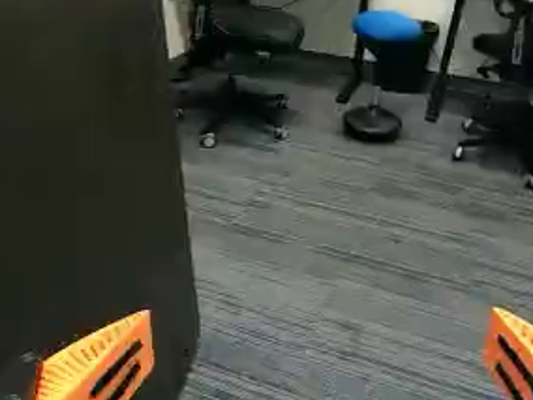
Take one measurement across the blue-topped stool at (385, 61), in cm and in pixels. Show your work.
Actual span ≈ 59.2 cm
Opposite edges: (363, 139), (399, 14)
Span in the image = √((399 − 363)² + (139 − 14)²) = 130 px
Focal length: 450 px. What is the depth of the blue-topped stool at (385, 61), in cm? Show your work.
Depth = focal length × actual span ÷ span in the image = 450 × 59.2 ÷ 130 = 204.9 cm
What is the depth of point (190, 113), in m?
2.457
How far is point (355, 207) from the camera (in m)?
1.851
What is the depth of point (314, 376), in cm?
121.4
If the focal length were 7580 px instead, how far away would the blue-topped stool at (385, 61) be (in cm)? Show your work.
Depth = focal length × actual span ÷ span in the image = 7580 × 59.2 ÷ 130 = 3451.8 cm
